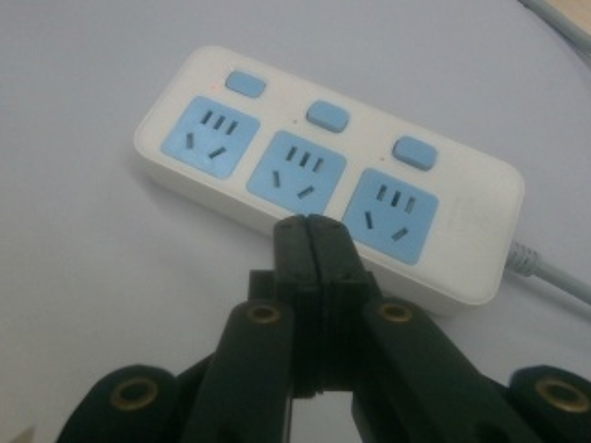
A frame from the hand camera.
[INFO] depth offset point (x=442, y=98) relative to point (x=331, y=200): 6.3 cm
[INFO] point (x=497, y=131) camera range: 23.0 cm
[INFO] Euclidean distance point (x=497, y=131) to point (x=442, y=98): 3.5 cm
[INFO] point (x=185, y=143) distance from lens: 17.5 cm
[INFO] point (x=412, y=410)/point (x=494, y=181) farther from lens: point (x=494, y=181)
[INFO] point (x=144, y=309) depth (from camera): 17.6 cm
